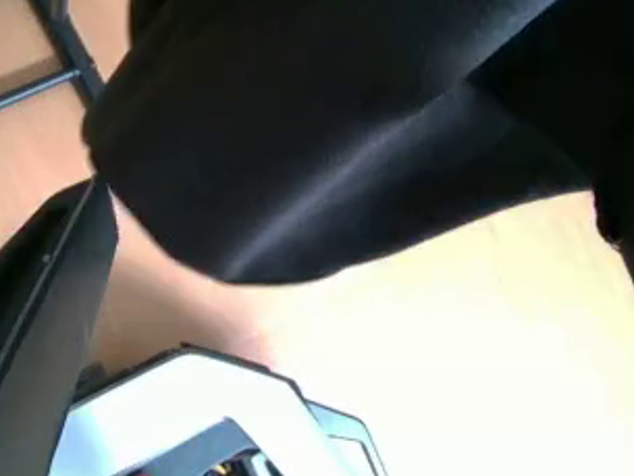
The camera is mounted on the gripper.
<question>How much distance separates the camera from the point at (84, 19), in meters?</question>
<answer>Roughly 1.069 m from the viewpoint.</answer>
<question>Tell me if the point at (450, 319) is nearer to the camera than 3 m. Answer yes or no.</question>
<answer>yes</answer>
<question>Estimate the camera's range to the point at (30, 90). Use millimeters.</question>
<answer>Depth: 1018 mm.</answer>
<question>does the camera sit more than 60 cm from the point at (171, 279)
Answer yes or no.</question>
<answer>yes</answer>
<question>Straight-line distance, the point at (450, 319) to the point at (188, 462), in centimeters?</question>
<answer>They're about 61.1 cm apart.</answer>
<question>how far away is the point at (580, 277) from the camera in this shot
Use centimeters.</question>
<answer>Looks like 141.4 cm.</answer>
